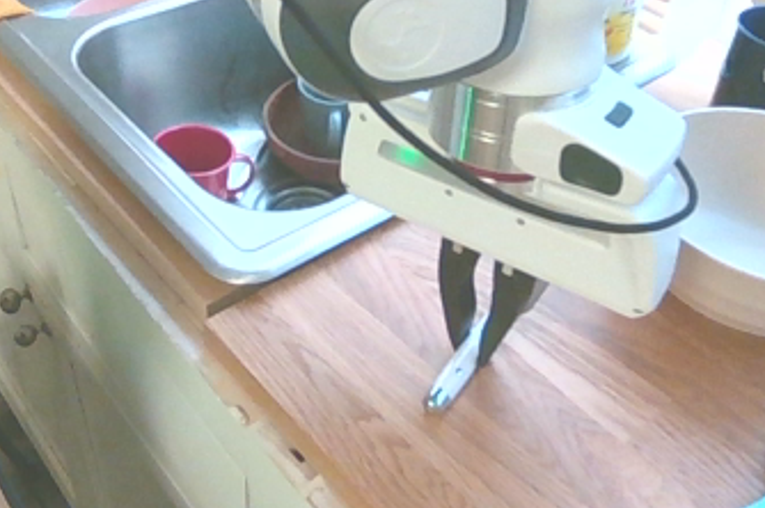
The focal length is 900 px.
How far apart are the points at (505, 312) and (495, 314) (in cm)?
0.8
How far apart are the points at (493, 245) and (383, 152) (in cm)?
8.4
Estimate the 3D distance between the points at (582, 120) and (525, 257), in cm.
9.8
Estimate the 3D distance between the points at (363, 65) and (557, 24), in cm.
9.8
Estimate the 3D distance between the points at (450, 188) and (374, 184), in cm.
5.4
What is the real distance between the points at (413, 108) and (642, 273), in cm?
14.8
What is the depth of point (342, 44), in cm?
37.0
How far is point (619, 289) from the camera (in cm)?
46.9
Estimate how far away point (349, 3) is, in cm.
36.2
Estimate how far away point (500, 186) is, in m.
0.492
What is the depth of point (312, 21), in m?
0.369
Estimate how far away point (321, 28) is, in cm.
36.9
